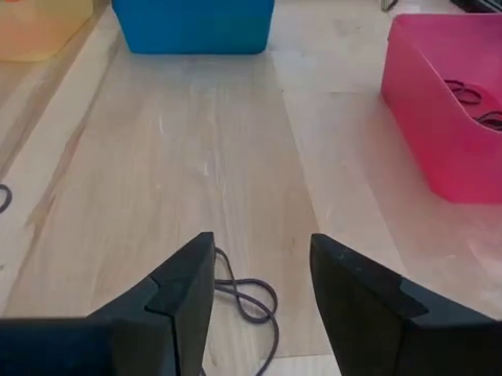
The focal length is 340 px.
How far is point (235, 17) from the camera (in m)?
0.371
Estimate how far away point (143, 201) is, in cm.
24.6
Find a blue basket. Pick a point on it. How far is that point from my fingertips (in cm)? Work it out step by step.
Where the fingertips would meet: at (266, 247), depth: about 10.9 cm
Blue basket: at (169, 26), depth: about 38.1 cm
Forward = object depth - fingertip depth = 38.1 - 10.9 = 27.2 cm
Right of the fingertips: about -8.3 cm
Down from the fingertips: about -20.4 cm
Straight-line distance = sqrt(forward^2 + right^2 + down^2) = sqrt(27.2^2 + (-8.3)^2 + (-20.4)^2) = 35.0 cm
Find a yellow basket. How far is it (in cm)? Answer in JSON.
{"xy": [2, 30], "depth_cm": 37.0}
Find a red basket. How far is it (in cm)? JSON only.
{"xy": [495, 51], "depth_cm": 32.5}
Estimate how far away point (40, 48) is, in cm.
39.1
